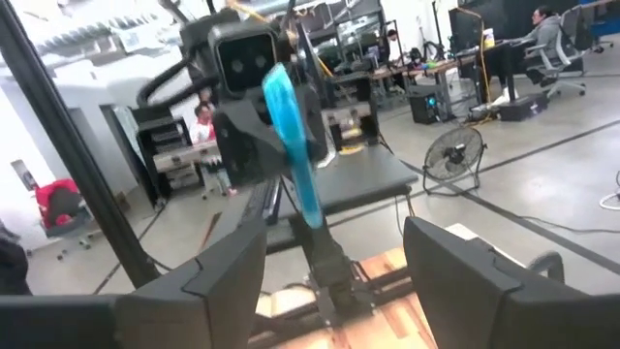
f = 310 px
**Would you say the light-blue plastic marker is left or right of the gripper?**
Relative to the end effector, the light-blue plastic marker falls on the left.

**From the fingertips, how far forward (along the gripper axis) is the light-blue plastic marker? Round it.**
The light-blue plastic marker lies ahead of the gripper tips, along the gripper axis, by 3 inches.

